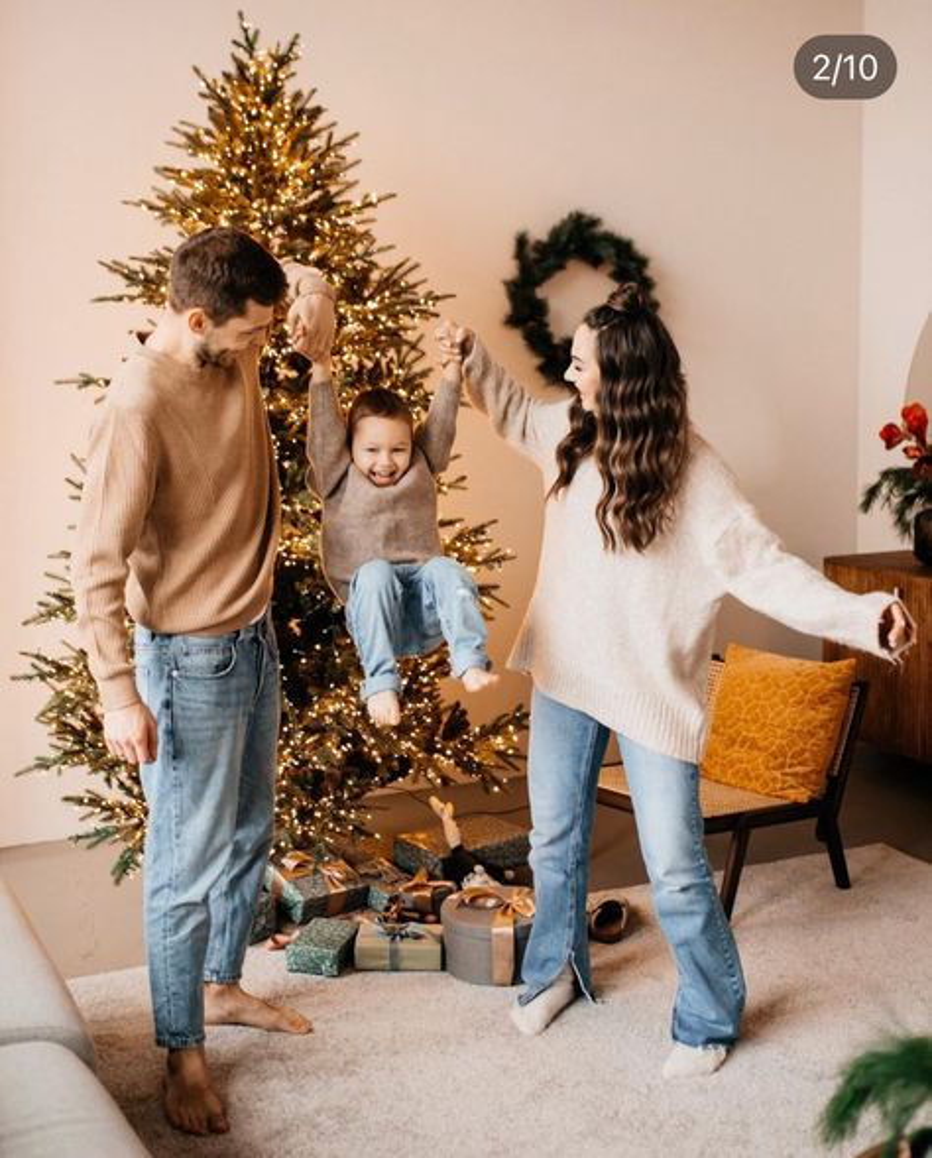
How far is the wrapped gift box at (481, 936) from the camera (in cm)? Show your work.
Opposite edges: (488, 884), (488, 986)
Actual size ≈ 23.6 cm
Size in the image = 986 − 884 = 102 px
Focal length ≈ 1420 px
Depth = focal length × actual size ÷ size in the image = 1420 × 23.6 ÷ 102 = 328.5 cm
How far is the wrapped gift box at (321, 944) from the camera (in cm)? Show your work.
Opposite edges: (285, 948), (353, 947)
Actual size ≈ 16.0 cm
Size in the image = √((353 − 285)² + (948 − 947)²) = 68 px
Depth = focal length × actual size ÷ size in the image = 1420 × 16.0 ÷ 68 = 334.1 cm
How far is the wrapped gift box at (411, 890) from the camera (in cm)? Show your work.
Opposite edges: (369, 888), (452, 893)
Actual size ≈ 21.2 cm
Size in the image = √((452 − 369)² + (893 − 888)²) = 83 px
Depth = focal length × actual size ÷ size in the image = 1420 × 21.2 ÷ 83 = 362.7 cm
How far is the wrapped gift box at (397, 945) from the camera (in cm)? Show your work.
Opposite edges: (353, 945), (442, 948)
Actual size ≈ 21.0 cm
Size in the image = √((442 − 353)² + (948 − 945)²) = 89 px
Depth = focal length × actual size ÷ size in the image = 1420 × 21.0 ÷ 89 = 335.1 cm
